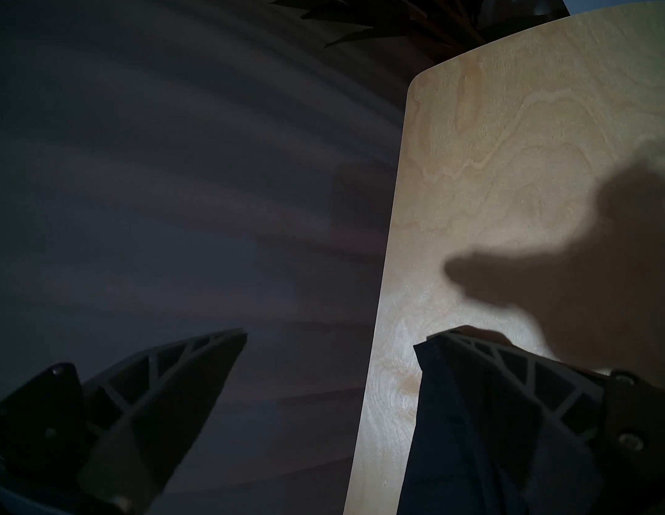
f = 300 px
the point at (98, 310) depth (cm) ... 56.9
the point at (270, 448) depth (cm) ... 83.6
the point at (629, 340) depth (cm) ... 14.3
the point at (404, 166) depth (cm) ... 30.8
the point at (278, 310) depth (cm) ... 81.7
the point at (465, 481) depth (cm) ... 20.1
